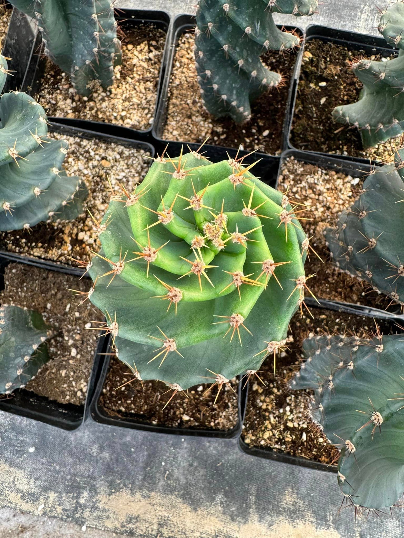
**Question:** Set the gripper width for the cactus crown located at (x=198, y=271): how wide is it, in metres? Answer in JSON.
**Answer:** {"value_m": 0.101}

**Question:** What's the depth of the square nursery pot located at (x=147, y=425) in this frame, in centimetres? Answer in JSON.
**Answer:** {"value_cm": 37.8}

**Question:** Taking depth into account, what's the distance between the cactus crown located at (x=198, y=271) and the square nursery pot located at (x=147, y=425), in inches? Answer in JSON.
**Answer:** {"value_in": 7.3}

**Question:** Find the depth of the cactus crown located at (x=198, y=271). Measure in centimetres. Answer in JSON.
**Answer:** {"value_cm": 23.0}

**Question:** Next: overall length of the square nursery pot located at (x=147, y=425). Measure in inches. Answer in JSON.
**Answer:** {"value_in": 4.0}

